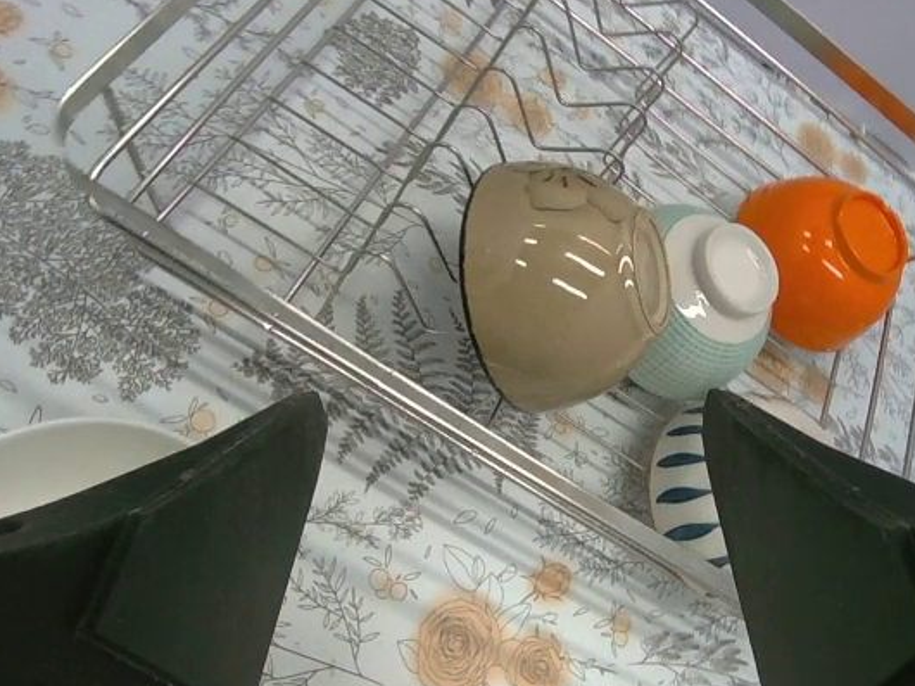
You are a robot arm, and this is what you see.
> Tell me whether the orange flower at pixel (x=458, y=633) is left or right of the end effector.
left
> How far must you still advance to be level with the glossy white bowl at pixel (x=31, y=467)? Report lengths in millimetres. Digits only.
24
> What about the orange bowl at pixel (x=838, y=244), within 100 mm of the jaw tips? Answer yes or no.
no
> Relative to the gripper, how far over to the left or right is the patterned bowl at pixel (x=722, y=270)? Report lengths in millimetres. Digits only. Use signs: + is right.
101
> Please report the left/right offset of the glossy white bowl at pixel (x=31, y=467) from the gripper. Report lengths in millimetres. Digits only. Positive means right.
-161
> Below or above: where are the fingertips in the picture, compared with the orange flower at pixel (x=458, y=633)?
above
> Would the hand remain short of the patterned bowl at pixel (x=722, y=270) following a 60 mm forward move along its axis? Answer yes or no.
yes
